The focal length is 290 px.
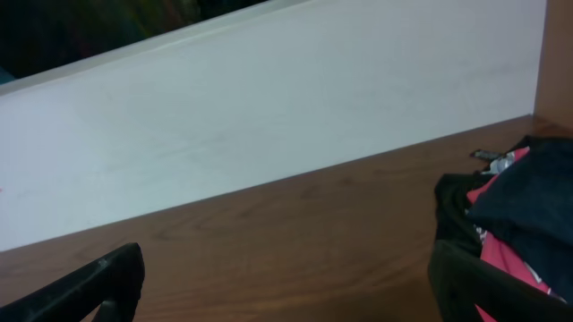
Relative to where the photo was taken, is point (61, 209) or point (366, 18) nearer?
point (366, 18)

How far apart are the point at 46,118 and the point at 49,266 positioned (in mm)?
331

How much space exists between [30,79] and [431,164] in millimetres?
851

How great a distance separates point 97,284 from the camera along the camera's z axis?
74mm

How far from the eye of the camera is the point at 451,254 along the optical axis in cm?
8.4

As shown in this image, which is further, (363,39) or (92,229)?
(92,229)

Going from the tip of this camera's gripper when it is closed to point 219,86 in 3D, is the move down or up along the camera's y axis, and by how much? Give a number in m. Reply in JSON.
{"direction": "up", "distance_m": 0.188}

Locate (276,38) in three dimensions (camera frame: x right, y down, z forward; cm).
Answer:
(-1.5, -23.9, 56.8)

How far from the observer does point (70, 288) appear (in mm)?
67

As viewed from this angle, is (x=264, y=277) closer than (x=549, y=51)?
Yes

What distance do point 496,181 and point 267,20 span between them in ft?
1.567

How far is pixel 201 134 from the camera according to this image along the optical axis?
649mm

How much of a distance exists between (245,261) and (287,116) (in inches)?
12.33

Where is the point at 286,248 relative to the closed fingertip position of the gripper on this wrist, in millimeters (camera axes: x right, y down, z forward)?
(6, 118, 408)

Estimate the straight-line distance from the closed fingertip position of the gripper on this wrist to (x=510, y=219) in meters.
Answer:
0.389

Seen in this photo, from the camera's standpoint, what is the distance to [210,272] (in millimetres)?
501

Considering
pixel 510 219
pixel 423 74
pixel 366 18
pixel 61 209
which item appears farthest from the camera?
pixel 61 209

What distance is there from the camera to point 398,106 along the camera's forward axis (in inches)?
25.24

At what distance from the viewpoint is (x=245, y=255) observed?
51.4 cm

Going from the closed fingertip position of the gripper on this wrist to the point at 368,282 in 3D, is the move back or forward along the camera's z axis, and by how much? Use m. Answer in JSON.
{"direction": "forward", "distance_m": 0.308}

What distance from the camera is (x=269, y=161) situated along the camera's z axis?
686mm

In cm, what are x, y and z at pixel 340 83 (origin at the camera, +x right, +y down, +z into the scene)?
(12.0, -16.1, 61.3)

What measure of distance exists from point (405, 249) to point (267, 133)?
1.205ft

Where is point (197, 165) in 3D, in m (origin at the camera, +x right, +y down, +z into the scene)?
(-0.202, 0.015, 0.682)

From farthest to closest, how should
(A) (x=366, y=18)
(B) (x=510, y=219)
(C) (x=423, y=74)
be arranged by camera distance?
(C) (x=423, y=74)
(A) (x=366, y=18)
(B) (x=510, y=219)

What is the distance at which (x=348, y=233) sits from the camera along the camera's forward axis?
49.6cm

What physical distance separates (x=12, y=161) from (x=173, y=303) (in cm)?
53.5
